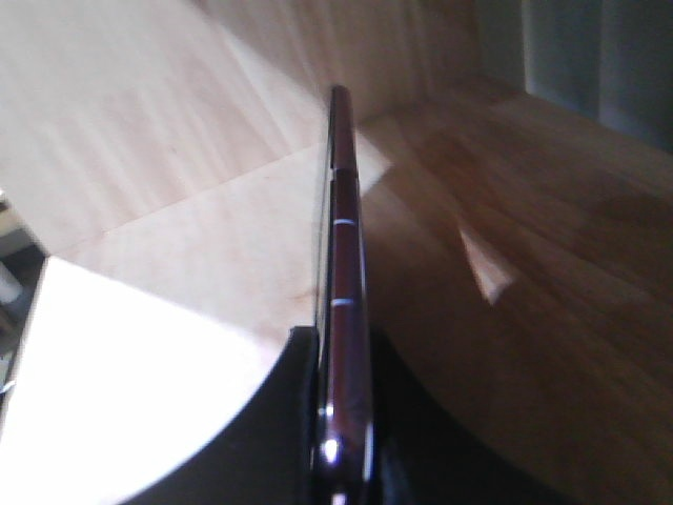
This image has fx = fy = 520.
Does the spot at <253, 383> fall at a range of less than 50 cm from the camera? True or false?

true

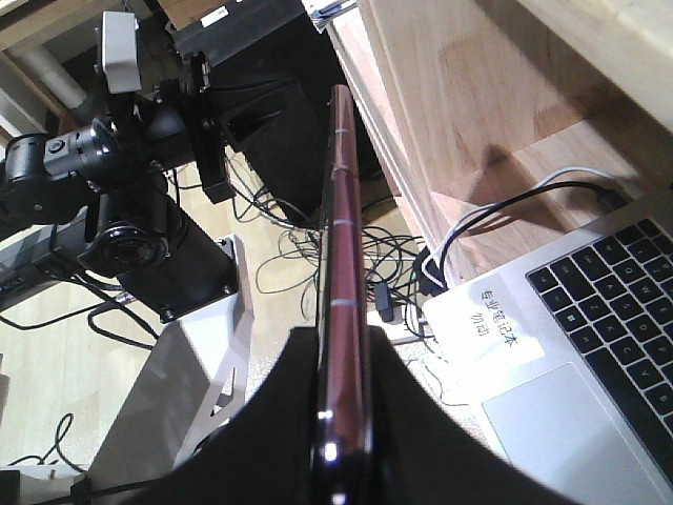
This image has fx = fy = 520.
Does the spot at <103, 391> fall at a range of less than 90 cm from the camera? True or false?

false

